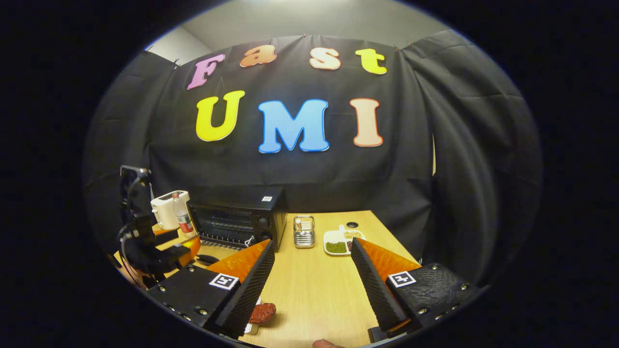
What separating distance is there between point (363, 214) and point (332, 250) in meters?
0.34

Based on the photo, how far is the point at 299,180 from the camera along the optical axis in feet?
2.45

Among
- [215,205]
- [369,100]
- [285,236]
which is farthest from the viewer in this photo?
[369,100]

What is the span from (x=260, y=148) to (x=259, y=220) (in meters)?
0.44

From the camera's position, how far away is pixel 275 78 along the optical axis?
25.59 inches

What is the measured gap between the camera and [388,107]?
68.7 cm

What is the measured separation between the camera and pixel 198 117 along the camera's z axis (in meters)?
0.67

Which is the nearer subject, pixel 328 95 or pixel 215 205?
pixel 215 205

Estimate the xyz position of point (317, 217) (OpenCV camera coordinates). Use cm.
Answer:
(3.5, 21.8, 71.7)

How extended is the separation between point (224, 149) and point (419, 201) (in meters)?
1.12

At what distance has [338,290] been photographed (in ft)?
0.91

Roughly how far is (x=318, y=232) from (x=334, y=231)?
6.7 cm

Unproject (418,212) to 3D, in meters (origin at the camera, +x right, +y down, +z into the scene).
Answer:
(0.613, 0.226, 0.711)

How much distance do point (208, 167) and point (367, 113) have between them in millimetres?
914

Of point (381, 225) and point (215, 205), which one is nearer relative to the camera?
point (215, 205)

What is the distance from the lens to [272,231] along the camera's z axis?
44.7cm

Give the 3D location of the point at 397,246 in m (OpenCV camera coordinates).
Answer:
(0.301, 0.272, 0.425)

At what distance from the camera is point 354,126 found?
27.80 inches

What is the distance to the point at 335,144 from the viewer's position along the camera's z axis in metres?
0.72

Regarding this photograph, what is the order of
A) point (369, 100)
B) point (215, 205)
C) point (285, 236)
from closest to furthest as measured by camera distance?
point (215, 205) < point (285, 236) < point (369, 100)

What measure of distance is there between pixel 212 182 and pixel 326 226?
25.69 inches

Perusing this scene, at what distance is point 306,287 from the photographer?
29.6cm

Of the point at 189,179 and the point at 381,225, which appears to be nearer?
the point at 381,225
